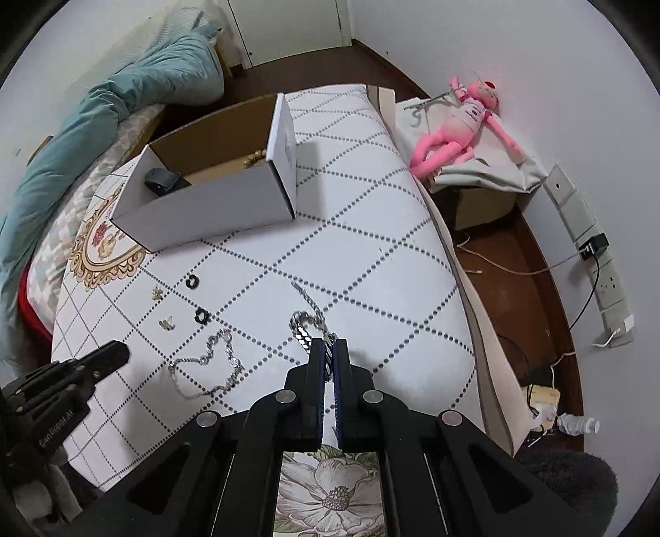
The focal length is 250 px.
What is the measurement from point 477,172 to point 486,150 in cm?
18.0

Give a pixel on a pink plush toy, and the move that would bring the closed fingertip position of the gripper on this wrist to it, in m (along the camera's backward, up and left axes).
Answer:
(458, 124), offset (-0.400, 0.464, -0.355)

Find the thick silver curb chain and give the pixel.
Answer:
[303, 330]

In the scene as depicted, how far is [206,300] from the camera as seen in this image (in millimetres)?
205

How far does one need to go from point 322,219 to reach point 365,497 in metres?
0.225

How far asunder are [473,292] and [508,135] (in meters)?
0.585

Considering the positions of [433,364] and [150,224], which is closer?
[433,364]

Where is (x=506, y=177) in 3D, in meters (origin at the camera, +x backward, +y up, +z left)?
(-0.476, 0.256, -0.441)

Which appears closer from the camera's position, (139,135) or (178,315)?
(178,315)

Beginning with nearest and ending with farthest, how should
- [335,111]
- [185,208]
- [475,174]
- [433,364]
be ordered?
[433,364]
[185,208]
[335,111]
[475,174]

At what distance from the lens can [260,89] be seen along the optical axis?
4.088 ft

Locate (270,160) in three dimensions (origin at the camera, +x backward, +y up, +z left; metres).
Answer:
(-0.156, 0.082, 0.039)

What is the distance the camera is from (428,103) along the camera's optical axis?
60.2 cm

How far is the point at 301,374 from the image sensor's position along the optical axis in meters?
0.091

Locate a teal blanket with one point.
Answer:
[123,103]

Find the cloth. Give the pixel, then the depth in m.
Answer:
(206, 368), 0.181 m

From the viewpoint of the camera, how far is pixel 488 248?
631 millimetres

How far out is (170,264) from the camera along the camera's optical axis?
227mm

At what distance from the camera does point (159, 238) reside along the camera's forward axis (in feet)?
0.715

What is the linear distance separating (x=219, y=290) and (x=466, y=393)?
0.212m

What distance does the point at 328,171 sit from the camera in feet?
0.787

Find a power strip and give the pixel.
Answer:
(590, 251)
